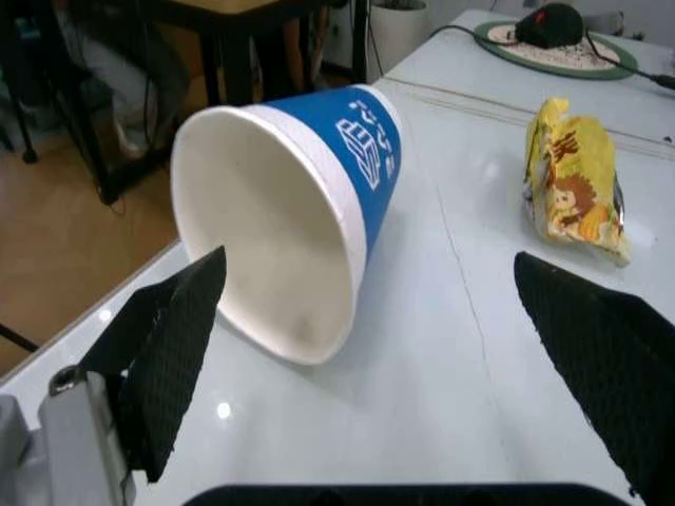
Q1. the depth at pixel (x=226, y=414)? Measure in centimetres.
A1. 12.8

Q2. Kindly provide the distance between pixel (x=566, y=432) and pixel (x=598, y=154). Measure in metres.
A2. 0.149

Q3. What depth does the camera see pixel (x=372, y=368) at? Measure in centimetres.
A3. 14.3

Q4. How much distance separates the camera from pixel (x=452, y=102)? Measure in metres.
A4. 0.327

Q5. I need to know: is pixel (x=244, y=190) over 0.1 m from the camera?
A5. yes

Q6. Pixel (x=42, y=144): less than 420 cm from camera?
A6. yes

